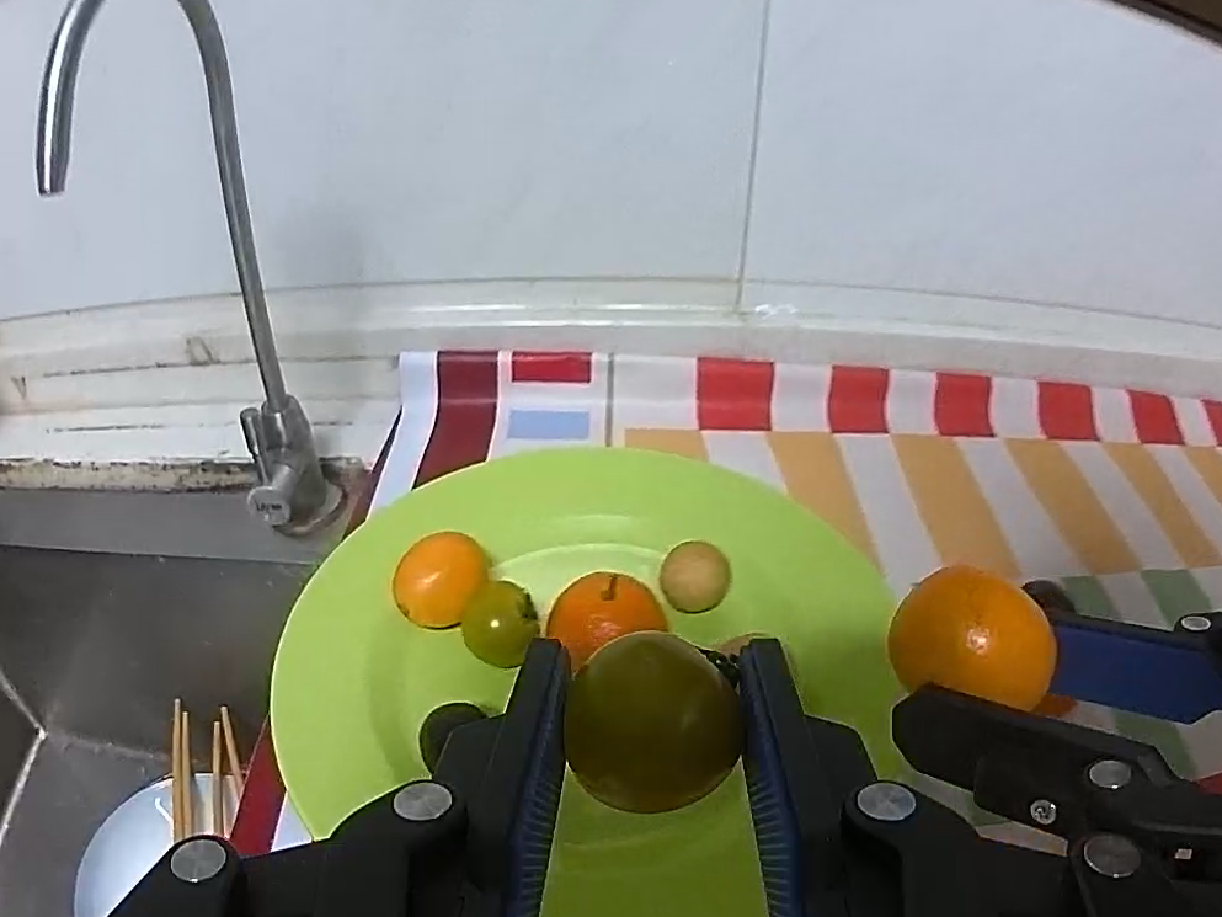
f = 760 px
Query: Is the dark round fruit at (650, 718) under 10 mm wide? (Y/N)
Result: N
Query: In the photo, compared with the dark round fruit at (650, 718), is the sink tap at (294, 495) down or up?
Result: up
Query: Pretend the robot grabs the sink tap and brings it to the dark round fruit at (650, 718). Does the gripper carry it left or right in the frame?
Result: right
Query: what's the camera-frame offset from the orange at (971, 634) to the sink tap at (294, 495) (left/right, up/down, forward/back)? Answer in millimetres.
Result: 220 left / 20 up / 179 forward
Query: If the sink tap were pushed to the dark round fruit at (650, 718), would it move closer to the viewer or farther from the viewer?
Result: closer
